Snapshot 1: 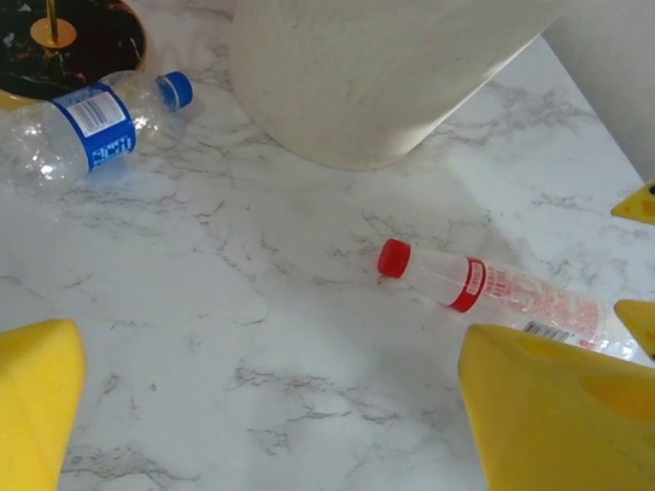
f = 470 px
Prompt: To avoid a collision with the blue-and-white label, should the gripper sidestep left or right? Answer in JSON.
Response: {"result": "right"}

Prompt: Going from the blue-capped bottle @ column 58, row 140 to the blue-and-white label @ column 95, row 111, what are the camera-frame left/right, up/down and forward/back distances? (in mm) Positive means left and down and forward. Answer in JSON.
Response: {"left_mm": -20, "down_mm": -22, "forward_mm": 14}

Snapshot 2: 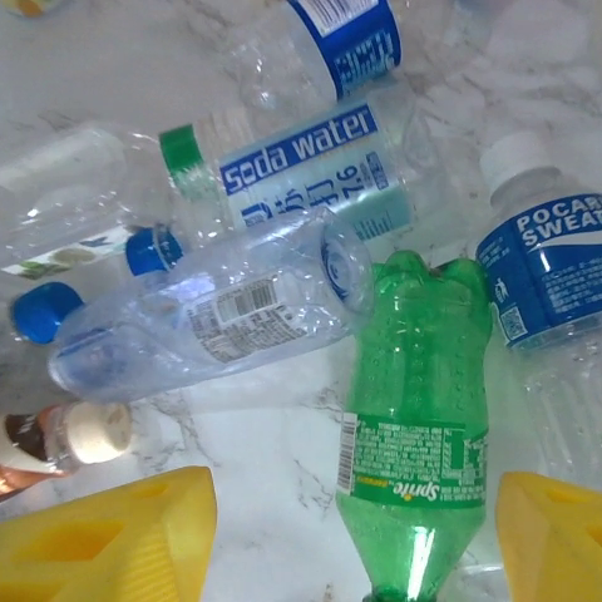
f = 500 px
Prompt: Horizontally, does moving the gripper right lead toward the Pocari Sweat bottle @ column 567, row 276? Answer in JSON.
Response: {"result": true}

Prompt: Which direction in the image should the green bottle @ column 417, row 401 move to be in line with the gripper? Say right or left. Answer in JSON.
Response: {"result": "left"}

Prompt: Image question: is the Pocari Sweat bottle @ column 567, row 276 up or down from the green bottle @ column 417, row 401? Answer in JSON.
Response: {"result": "up"}

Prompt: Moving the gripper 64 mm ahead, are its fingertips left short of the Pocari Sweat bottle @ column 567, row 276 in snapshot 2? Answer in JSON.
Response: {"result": true}

